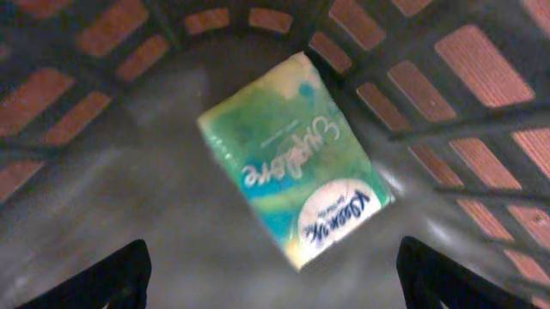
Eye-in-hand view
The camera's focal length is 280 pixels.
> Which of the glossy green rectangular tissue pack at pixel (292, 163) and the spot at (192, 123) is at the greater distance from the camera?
The spot at (192, 123).
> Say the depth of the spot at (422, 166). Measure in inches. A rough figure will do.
5 inches.
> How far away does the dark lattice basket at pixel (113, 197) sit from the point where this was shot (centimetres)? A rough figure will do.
13 centimetres.
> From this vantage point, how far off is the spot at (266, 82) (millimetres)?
106 millimetres.
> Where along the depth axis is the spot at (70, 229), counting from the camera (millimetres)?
125 millimetres.
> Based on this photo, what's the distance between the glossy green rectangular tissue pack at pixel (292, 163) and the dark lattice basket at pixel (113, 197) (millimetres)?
84 millimetres.
